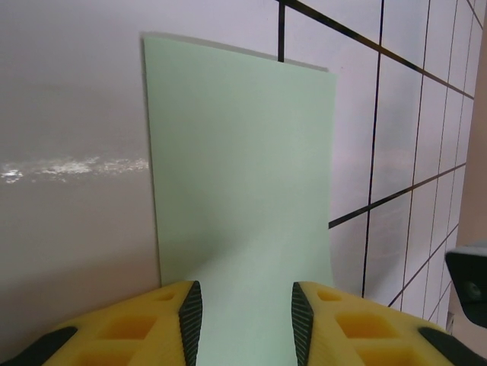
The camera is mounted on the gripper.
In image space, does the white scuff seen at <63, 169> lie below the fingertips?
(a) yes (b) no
b

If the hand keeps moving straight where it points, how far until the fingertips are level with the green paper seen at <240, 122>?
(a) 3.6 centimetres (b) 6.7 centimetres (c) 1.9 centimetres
a

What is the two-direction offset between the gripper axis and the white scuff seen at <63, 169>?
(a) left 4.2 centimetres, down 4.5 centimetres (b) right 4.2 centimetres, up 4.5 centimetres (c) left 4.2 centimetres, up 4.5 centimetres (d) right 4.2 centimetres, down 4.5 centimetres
c

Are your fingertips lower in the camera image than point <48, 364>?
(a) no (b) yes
a

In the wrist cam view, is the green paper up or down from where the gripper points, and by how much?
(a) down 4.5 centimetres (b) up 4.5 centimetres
b

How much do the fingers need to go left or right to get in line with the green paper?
left 0.2 centimetres

